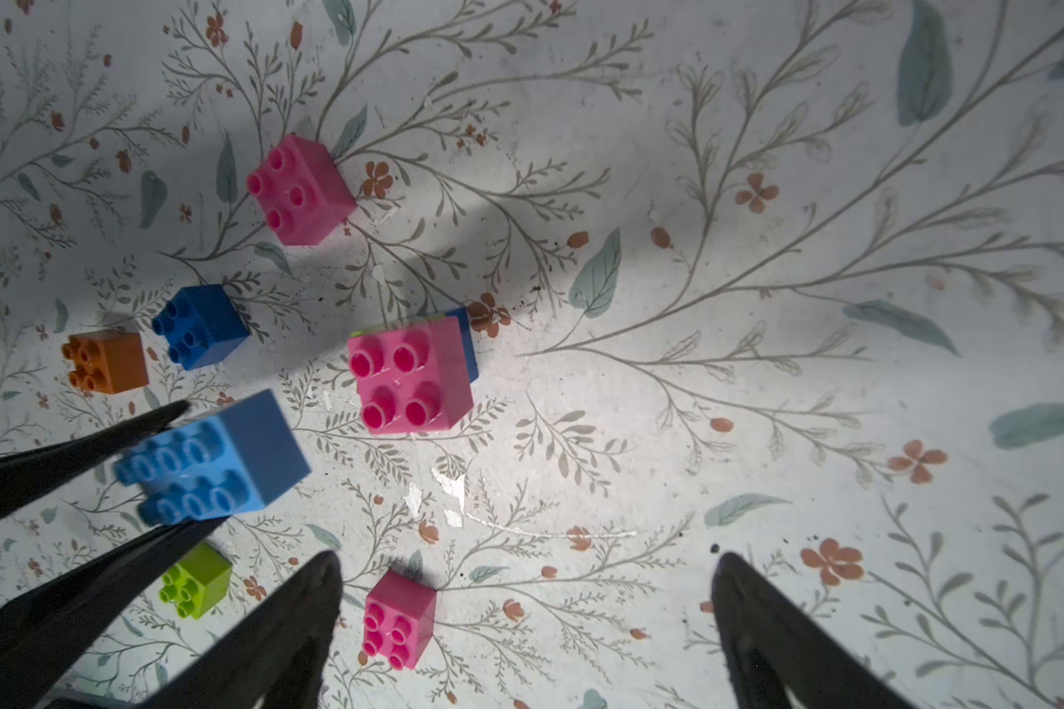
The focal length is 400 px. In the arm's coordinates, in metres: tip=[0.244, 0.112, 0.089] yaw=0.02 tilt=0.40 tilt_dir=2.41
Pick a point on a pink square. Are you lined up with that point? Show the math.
Pink square: at (407, 364)
Going straight down, the gripper lands at: (591, 434)
Offset right in the image ≈ -0.049 m
Offset up in the image ≈ 0.039 m
Image right, in the arm's axes = (cos(yaw), sin(yaw)) = (cos(0.02), sin(0.02)) = (1.000, 0.020)
Image up, in the arm's axes = (-sin(yaw), cos(yaw)) = (-0.020, 1.000)
Move = offset right · image right + offset up · image up = -0.049 · (1.000, 0.020) + 0.039 · (-0.020, 1.000) = (-0.050, 0.038) m
New position = tip + move = (0.244, 0.112) + (-0.050, 0.038) = (0.194, 0.150) m
Length of the move = √((-0.050)² + 0.038²) = 0.063 m
Lined up (within 0.02 m)? 0.063 ≥ 0.02, so no
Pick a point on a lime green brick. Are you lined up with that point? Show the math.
Lime green brick: at (194, 589)
Going straight down, the gripper lands at: (591, 434)
Offset right in the image ≈ -0.248 m
Offset up in the image ≈ -0.124 m
Image right, in the arm's axes = (cos(yaw), sin(yaw)) = (cos(0.02), sin(0.02)) = (1.000, 0.020)
Image up, in the arm's axes = (-sin(yaw), cos(yaw)) = (-0.020, 1.000)
Move = offset right · image right + offset up · image up = -0.248 · (1.000, 0.020) + (-0.124) · (-0.020, 1.000) = (-0.246, -0.129) m
New position = tip + move = (0.244, 0.112) + (-0.246, -0.129) = (-0.002, -0.017) m
Length of the move = √((-0.246)² + (-0.129)²) = 0.278 m
Lined up (within 0.02 m)? 0.278 ≥ 0.02, so no
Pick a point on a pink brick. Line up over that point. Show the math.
Pink brick: at (301, 192)
Going straight down, the gripper lands at: (591, 434)
Offset right in the image ≈ -0.123 m
Offset up in the image ≈ 0.094 m
Image right, in the arm's axes = (cos(yaw), sin(yaw)) = (cos(0.02), sin(0.02)) = (1.000, 0.020)
Image up, in the arm's axes = (-sin(yaw), cos(yaw)) = (-0.020, 1.000)
Move = offset right · image right + offset up · image up = -0.123 · (1.000, 0.020) + 0.094 · (-0.020, 1.000) = (-0.125, 0.092) m
New position = tip + move = (0.244, 0.112) + (-0.125, 0.092) = (0.119, 0.204) m
Length of the move = √((-0.125)² + 0.092²) = 0.155 m
Lined up before the move (within 0.02 m)? 0.155 ≥ 0.02, so no
